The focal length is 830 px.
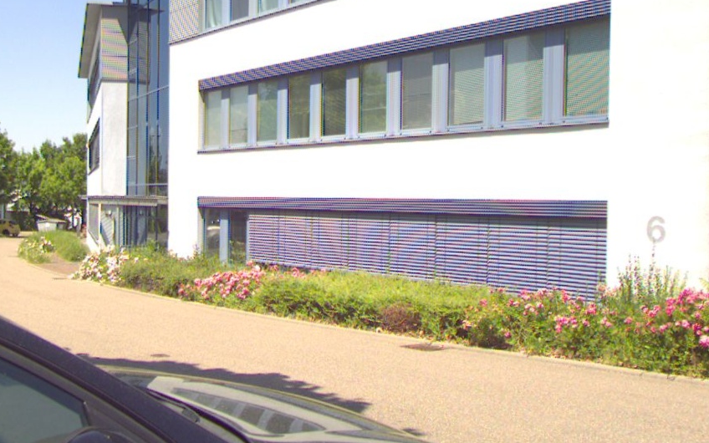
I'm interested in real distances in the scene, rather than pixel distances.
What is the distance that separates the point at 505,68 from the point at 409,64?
200cm

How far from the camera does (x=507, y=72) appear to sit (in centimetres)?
1769

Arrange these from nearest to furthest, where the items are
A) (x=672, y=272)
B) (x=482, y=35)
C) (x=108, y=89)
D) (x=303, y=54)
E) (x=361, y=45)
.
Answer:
(x=672, y=272) → (x=482, y=35) → (x=361, y=45) → (x=303, y=54) → (x=108, y=89)

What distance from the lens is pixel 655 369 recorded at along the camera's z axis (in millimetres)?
9784

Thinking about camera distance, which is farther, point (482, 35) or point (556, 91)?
point (482, 35)

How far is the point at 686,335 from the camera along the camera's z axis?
981 cm

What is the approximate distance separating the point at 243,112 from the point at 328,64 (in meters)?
3.54

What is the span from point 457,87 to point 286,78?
16.6ft

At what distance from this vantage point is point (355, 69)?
18871mm

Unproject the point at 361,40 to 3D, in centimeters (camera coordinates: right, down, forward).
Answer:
(9, -381, 1852)

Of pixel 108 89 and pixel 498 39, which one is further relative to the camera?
pixel 108 89

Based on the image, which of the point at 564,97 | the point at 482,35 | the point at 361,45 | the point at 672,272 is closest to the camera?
the point at 672,272

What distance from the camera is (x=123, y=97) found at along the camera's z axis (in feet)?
103

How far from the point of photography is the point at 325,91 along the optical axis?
21.6 meters

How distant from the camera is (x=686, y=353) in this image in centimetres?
986

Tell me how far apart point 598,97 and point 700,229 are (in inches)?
108

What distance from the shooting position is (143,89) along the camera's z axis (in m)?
32.0

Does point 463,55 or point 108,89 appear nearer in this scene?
point 463,55

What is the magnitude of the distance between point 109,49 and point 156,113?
4.84m

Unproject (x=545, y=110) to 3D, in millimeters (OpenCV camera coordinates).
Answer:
(3247, -1882, 15472)

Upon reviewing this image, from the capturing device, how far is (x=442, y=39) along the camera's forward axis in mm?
16932

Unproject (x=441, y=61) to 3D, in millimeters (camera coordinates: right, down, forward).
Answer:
(1655, -3068, 17121)

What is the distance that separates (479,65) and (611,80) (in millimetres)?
3421
